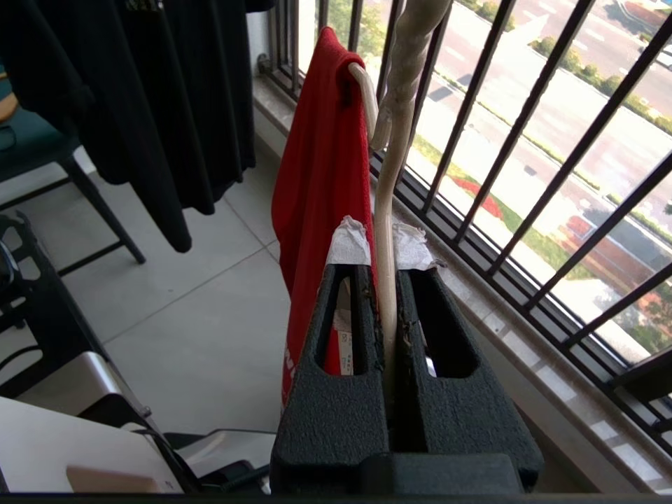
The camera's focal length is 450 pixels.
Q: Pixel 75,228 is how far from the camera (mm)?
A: 1513 millimeters.
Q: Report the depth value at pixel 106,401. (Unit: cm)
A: Around 41.1 centimeters.
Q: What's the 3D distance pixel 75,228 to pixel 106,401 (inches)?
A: My estimate is 51.2 inches.
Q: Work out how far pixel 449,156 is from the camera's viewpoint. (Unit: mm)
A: The camera is 1154 millimeters from pixel 449,156.
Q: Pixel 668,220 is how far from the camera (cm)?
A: It's roughly 78.6 centimeters from the lens.
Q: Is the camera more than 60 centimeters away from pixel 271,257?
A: yes
